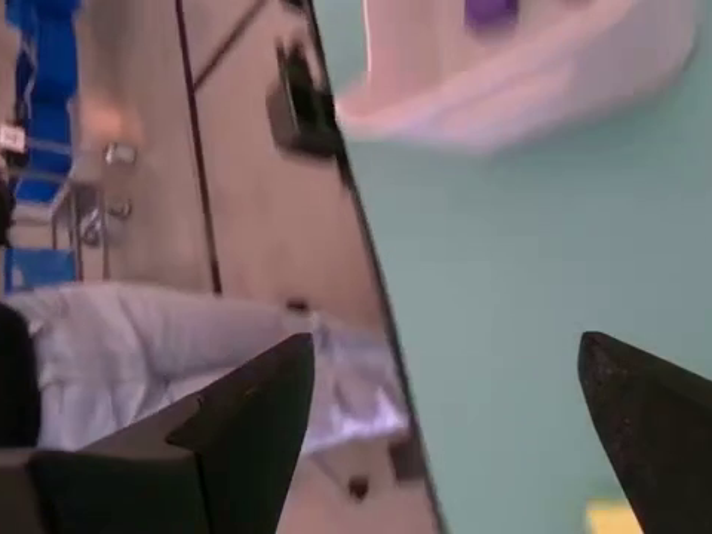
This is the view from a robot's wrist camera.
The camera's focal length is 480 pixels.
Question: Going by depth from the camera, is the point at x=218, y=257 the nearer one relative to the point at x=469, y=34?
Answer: No

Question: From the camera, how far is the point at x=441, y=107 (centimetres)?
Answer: 18.2

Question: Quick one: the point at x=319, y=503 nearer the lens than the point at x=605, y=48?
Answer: No

